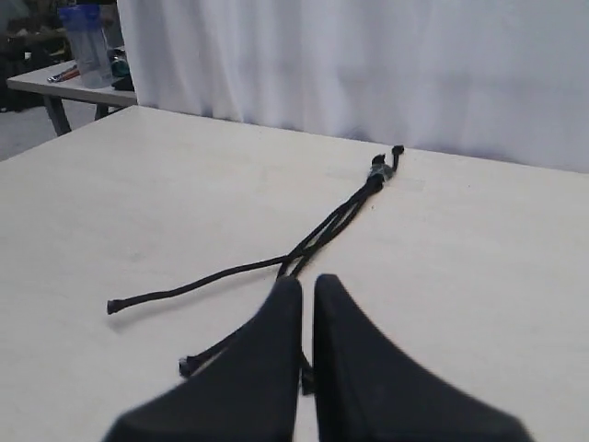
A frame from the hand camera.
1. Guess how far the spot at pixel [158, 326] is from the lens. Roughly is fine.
The camera is separated from the spot at pixel [158, 326] by 0.42 metres.
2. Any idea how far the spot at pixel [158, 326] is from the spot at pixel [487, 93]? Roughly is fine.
Measured in 3D, the distance from the spot at pixel [158, 326] to the spot at pixel [487, 93] is 0.52 metres.
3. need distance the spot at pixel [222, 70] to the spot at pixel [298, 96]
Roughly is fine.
Going straight from the spot at pixel [222, 70] to the spot at pixel [298, 96] covers 0.16 metres.
